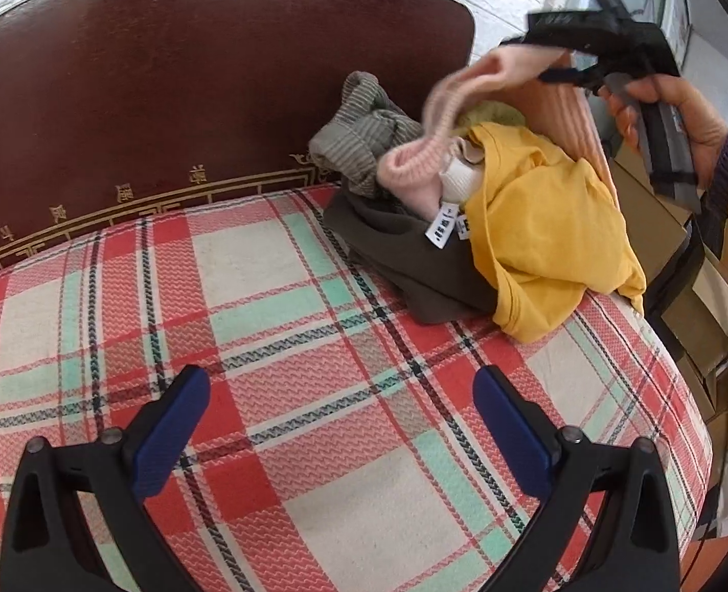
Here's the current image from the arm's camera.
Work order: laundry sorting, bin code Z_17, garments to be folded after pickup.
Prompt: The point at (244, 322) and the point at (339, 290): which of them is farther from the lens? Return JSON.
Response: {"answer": "point at (339, 290)"}

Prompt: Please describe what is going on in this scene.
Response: A small heap of clothes in pink, yellow, grey and dark tones lies on a red, white and mint plaid cover. A hand at the upper right holds a black gripper device that is pulling up the pink knit piece. A dark reddish-brown panel with gold decoration stands behind, and the jaws of another gripper show at the bottom.

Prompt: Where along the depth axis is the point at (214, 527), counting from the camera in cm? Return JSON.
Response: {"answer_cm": 11}

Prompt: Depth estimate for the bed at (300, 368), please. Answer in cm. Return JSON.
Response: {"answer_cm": 19}

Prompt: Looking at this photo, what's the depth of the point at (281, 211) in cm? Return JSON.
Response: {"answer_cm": 29}

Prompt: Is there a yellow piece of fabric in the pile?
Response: Yes, a yellow piece of fabric is on the right side of the pile.

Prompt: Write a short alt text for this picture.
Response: A gripper lifts a pink knit garment from a heap of clothes on a plaid-covered surface.

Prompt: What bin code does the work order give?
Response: Bin code Z_17

